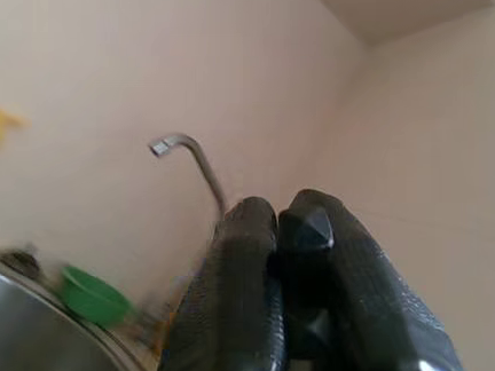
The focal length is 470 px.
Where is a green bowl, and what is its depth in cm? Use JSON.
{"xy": [96, 301], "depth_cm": 73.1}
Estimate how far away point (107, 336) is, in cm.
67.2
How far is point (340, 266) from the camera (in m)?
0.067
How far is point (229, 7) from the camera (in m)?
0.929
